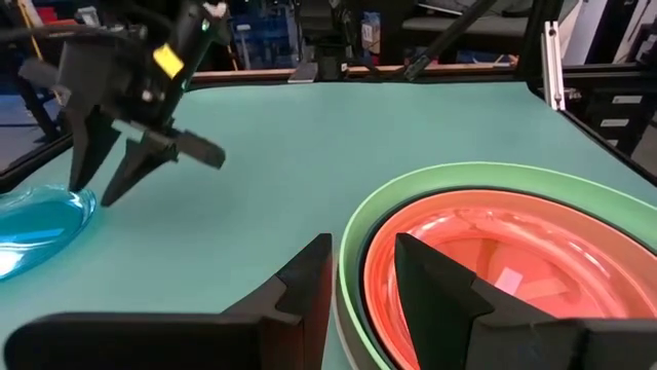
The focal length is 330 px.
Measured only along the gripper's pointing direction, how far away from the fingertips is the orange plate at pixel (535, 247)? Around 118 mm.
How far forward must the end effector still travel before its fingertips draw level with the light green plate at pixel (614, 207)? Around 152 mm.
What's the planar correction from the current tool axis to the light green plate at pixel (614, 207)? Right 221 mm, down 51 mm.
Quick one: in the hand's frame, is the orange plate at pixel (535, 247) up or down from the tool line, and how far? Down 68 mm.
